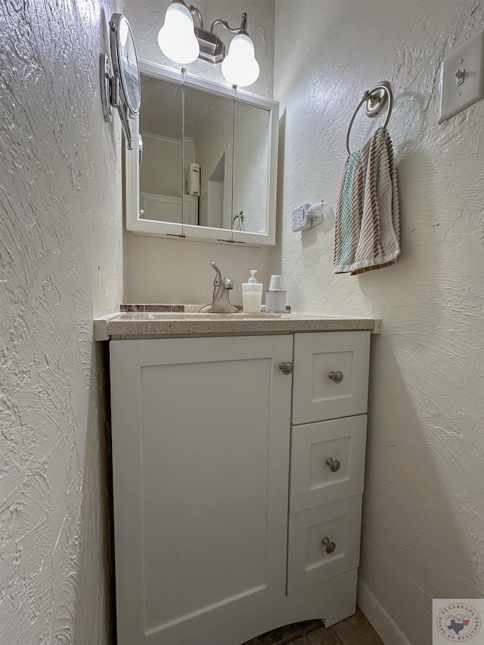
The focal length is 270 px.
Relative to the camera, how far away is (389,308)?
2.43 feet

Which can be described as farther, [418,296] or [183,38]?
[183,38]

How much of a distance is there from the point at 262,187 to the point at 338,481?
4.05 ft

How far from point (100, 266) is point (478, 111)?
2.75ft

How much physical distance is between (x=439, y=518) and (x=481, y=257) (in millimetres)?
587

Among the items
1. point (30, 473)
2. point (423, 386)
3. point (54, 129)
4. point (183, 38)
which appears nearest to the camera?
point (30, 473)

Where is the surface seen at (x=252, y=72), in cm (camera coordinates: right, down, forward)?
(5, -110, 117)

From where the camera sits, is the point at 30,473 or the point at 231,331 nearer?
the point at 30,473

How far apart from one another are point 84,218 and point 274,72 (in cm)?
141

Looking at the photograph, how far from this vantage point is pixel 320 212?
3.31ft

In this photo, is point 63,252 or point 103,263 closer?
point 63,252

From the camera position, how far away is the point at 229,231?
1.23 metres

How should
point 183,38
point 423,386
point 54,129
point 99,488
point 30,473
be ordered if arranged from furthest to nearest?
point 183,38 → point 423,386 → point 99,488 → point 54,129 → point 30,473

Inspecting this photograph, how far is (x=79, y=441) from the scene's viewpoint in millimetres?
409

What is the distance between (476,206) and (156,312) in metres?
1.01

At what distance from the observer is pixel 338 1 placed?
36.1 inches

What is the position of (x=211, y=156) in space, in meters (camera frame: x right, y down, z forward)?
(-0.14, -0.74, 1.18)

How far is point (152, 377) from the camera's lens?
561 millimetres

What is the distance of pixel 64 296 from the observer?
353mm

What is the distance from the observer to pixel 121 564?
56 centimetres

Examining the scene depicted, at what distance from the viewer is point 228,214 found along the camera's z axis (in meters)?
1.24

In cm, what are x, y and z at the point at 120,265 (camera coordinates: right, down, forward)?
(-44, -21, 98)

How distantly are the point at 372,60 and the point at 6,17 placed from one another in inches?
38.2
